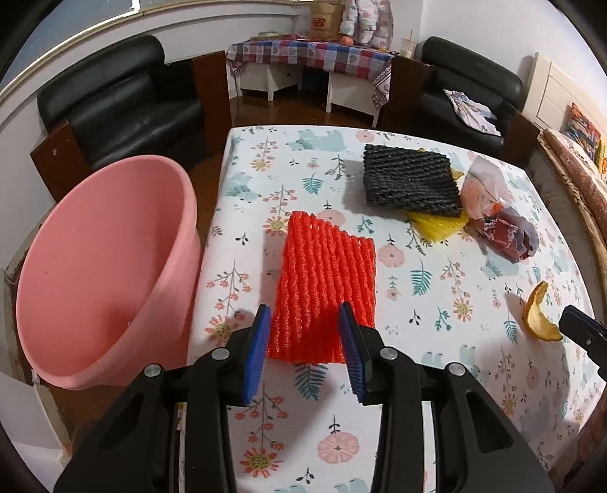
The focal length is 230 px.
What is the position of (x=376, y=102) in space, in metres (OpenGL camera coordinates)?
(0.436, 0.889, -1.154)

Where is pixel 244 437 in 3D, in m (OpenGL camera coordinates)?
(-0.034, -0.105, -0.096)

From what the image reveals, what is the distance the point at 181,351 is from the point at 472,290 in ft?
0.77

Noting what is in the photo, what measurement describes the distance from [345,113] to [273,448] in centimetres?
181.0

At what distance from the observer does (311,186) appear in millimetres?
216

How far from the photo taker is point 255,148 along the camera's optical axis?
0.24 metres

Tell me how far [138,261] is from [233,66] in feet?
6.52

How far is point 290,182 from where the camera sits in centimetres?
21.7

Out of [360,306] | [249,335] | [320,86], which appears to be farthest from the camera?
[320,86]

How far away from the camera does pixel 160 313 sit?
0.346 ft

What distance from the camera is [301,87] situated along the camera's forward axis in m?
1.80

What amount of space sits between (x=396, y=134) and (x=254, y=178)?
200 mm

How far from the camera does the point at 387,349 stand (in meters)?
0.08

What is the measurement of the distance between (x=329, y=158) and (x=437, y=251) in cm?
14.9

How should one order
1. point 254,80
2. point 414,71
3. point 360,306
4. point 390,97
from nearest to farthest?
point 360,306 < point 414,71 < point 390,97 < point 254,80

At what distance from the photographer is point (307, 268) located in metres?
0.14

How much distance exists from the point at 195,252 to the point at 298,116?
1.57 m

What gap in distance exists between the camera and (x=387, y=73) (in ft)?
3.21

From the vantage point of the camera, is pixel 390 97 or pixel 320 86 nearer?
pixel 390 97

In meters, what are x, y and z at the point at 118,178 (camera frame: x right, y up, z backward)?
(-0.206, 0.079, -0.188)

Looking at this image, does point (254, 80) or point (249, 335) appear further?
point (254, 80)

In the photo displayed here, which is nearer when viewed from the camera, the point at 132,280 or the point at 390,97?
the point at 132,280

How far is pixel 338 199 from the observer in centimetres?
20.8
